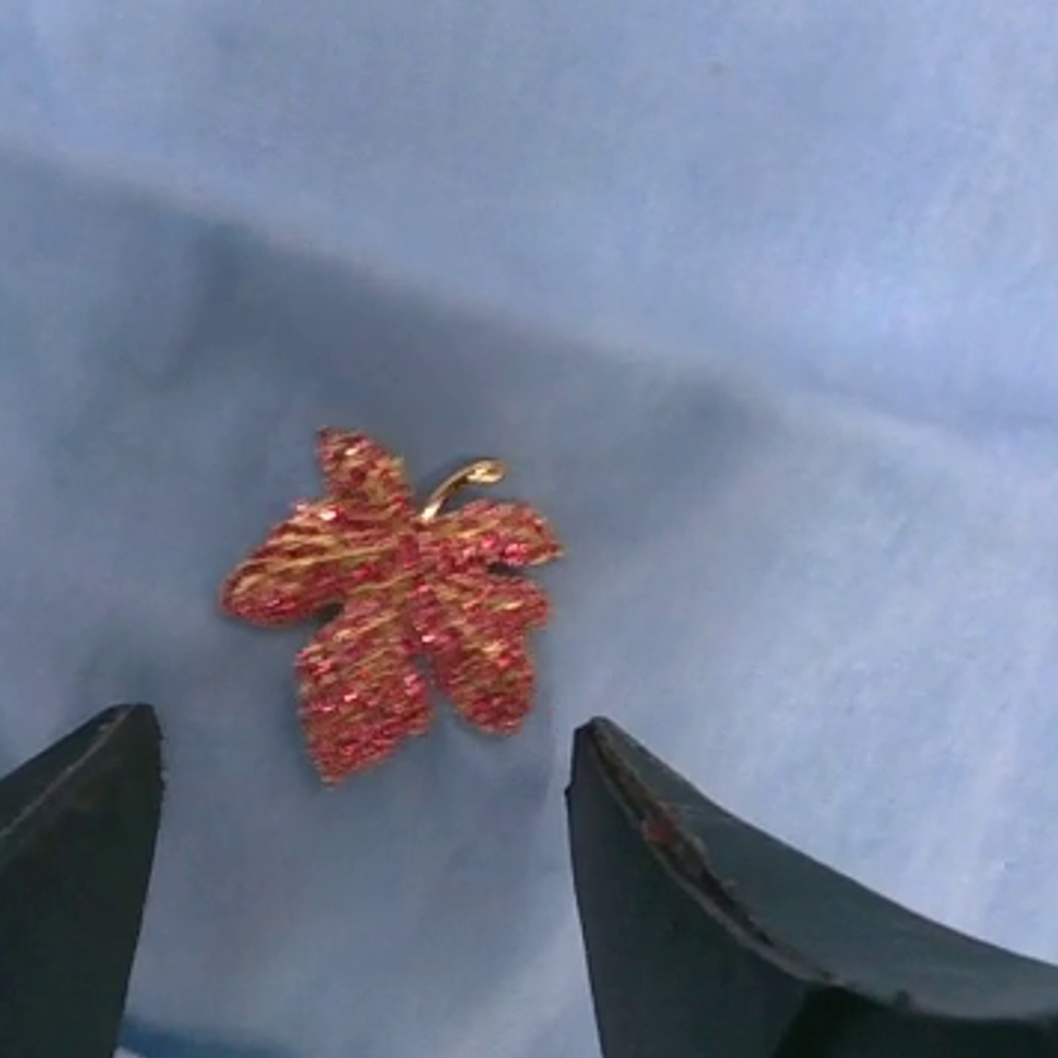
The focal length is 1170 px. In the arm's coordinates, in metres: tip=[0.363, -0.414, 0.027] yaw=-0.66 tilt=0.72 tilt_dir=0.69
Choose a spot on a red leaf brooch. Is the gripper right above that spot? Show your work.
Red leaf brooch: at (435, 607)
Spot straight below the gripper: (355, 731)
Gap right in the image: about 0.011 m
Gap up in the image: about 0.016 m
Image right, in the arm's axes = (cos(yaw), sin(yaw)) = (cos(-0.66), sin(-0.66)) = (0.790, -0.613)
Image up, in the arm's axes = (-sin(yaw), cos(yaw)) = (0.613, 0.790)
Move = gap right * image right + gap up * image up = 0.011 * (0.790, -0.613) + 0.016 * (0.613, 0.790) = (0.018, 0.006) m
New position = tip + move = (0.363, -0.414) + (0.018, 0.006) = (0.381, -0.408) m
Distance to move = sqrt(0.018^2 + 0.006^2) = 0.019 m
Lined up (within 0.02 m)? 0.019 < 0.02, so yes
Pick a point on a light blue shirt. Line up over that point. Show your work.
Light blue shirt: at (869, 242)
Spot straight below the gripper: (355, 731)
Gap right in the image: about 0.068 m
Gap up in the image: about 0.063 m
Image right, in the arm's axes = (cos(yaw), sin(yaw)) = (cos(-0.66), sin(-0.66)) = (0.790, -0.613)
Image up, in the arm's axes = (-sin(yaw), cos(yaw)) = (0.613, 0.790)
Move = gap right * image right + gap up * image up = 0.068 * (0.790, -0.613) + 0.063 * (0.613, 0.790) = (0.092, 0.008) m
New position = tip + move = (0.363, -0.414) + (0.092, 0.008) = (0.455, -0.406) m
Distance to move = sqrt(0.092^2 + 0.008^2) = 0.092 m
Lined up before the move (within 0.02 m)? 0.092 >= 0.02, so no
